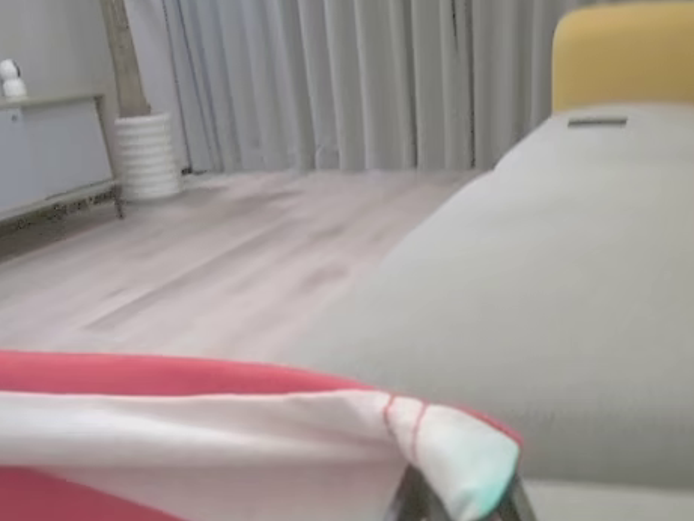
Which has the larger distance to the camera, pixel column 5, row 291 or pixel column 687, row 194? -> pixel column 5, row 291
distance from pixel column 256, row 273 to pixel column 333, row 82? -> 1.94 meters
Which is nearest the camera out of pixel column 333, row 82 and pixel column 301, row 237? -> pixel column 301, row 237
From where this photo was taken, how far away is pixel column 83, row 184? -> 3.20 meters
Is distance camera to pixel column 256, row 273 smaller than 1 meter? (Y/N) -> N
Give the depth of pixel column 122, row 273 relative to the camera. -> 2.52 meters
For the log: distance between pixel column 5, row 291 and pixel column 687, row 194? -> 2.03 meters
